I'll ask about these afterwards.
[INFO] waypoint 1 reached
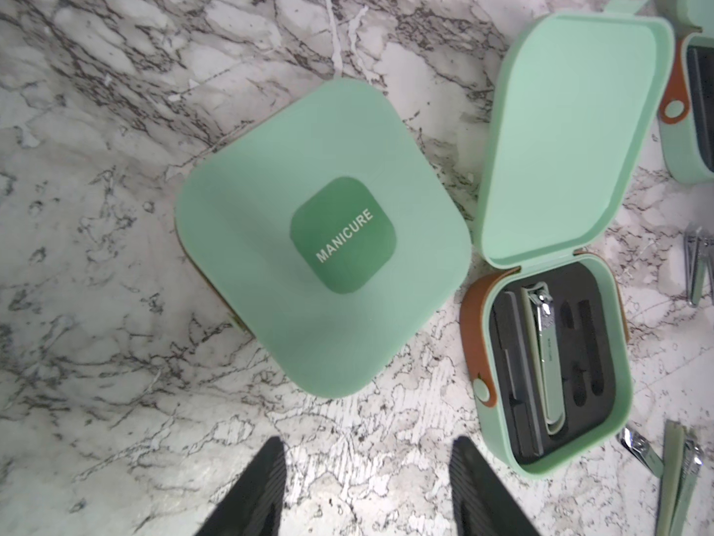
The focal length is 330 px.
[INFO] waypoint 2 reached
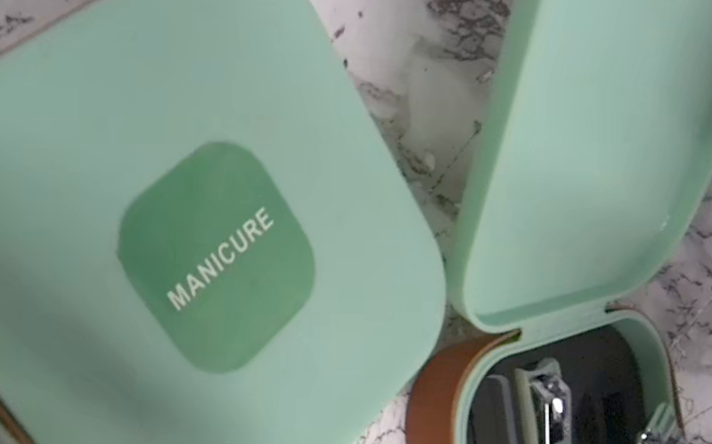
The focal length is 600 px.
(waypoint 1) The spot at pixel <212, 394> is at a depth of 0.143 m.
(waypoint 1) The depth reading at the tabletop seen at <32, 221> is 0.125 m.
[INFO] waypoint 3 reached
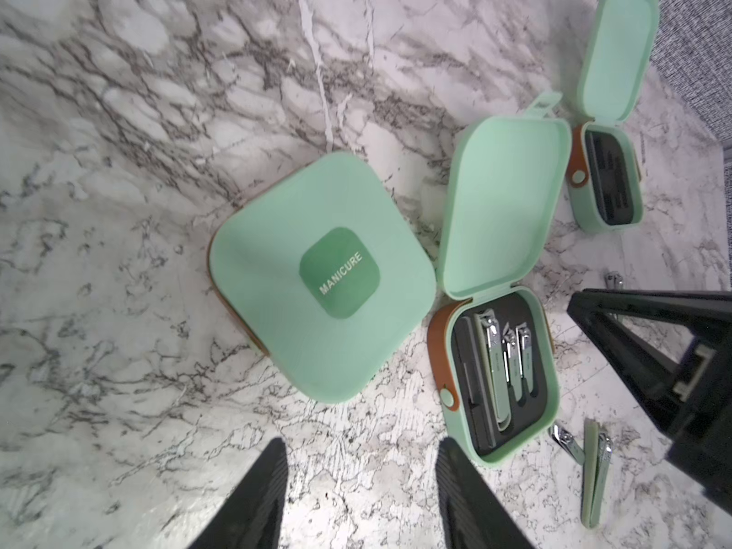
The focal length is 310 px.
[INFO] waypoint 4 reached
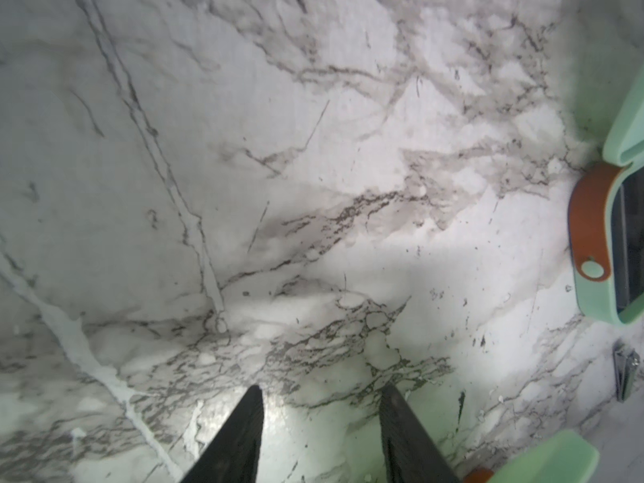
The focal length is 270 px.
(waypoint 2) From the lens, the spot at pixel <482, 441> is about 0.183 m away.
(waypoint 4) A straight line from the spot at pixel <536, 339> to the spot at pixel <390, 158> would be 0.162 m long.
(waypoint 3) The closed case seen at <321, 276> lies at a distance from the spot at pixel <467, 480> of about 0.104 m.
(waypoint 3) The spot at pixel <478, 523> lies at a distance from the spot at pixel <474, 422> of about 0.165 m.
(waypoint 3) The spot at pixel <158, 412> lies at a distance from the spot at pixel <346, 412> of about 0.098 m.
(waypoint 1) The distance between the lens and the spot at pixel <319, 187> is 0.133 m.
